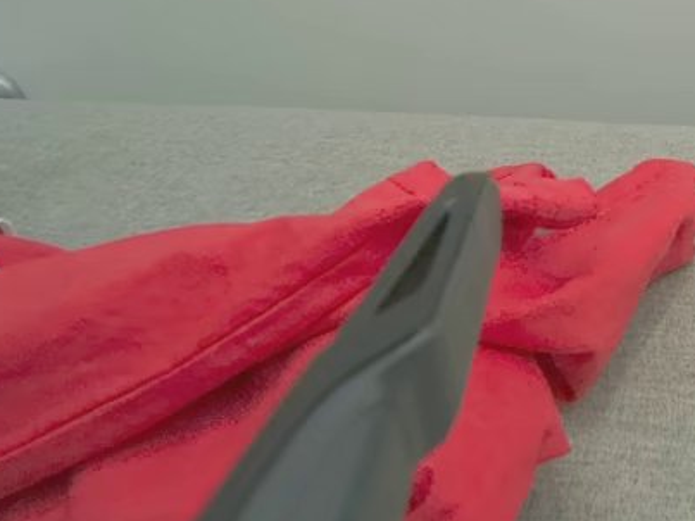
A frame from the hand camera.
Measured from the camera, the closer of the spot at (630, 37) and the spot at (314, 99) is the spot at (630, 37).
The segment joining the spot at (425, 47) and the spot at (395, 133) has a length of 254 mm.
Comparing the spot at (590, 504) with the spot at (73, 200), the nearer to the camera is the spot at (590, 504).
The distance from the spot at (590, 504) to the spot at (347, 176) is 206 mm.
